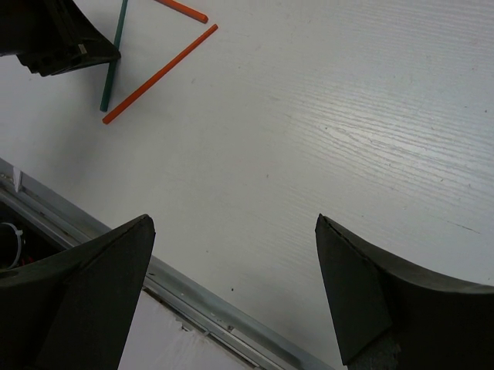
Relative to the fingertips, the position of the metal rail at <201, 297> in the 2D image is lower.
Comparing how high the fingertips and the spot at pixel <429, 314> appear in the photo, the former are higher.
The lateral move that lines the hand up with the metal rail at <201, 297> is 43 millimetres to the left.
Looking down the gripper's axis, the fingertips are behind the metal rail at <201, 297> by 33 millimetres.
